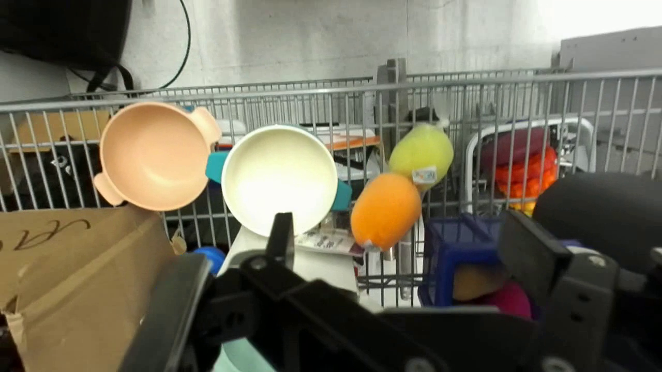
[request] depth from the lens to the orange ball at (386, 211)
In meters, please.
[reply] In camera coordinates, the orange ball at (386, 211) has a depth of 0.365 meters.
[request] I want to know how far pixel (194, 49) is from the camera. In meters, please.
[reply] The camera depth at pixel (194, 49) is 1.107 meters.
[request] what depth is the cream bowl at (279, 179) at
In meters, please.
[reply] By my estimate, the cream bowl at (279, 179) is 0.439 meters from the camera.
